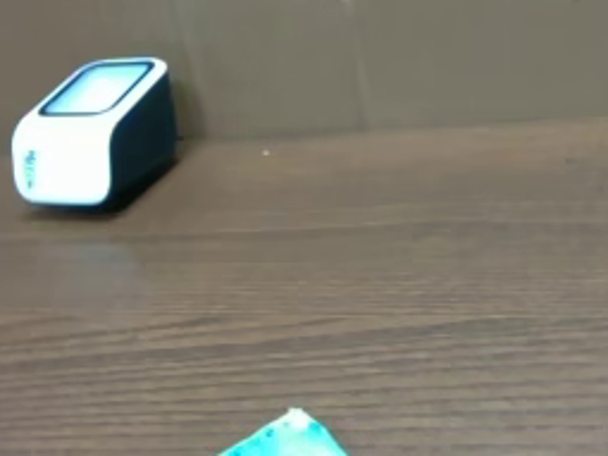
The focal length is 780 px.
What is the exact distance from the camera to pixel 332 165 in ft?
1.97

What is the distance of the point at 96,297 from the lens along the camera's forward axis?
0.50m

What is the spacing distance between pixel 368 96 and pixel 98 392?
331mm

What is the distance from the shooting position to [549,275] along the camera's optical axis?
1.389ft

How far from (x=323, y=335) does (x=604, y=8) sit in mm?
326

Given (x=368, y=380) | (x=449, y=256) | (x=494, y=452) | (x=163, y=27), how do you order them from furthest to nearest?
(x=163, y=27) > (x=449, y=256) > (x=368, y=380) > (x=494, y=452)

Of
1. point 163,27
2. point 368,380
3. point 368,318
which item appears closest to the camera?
point 368,380

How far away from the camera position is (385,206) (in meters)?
0.53

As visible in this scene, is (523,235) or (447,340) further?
(523,235)

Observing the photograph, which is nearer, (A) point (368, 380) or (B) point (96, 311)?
(A) point (368, 380)

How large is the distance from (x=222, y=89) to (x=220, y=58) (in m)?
0.03

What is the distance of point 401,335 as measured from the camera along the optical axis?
0.41m

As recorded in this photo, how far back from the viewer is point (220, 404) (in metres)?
0.39

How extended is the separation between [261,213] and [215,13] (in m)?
0.19

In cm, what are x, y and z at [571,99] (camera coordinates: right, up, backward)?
(21.0, 10.1, -58.5)

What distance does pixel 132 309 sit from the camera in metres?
0.48

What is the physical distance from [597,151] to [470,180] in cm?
9.5

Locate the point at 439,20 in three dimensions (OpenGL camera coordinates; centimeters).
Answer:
(10.6, 16.1, -58.3)

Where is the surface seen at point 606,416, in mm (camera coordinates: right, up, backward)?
(131, -81, -330)

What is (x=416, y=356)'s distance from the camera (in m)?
0.39

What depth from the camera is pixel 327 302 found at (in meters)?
0.45

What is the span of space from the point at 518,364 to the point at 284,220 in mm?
216

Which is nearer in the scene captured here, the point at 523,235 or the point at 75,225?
the point at 523,235
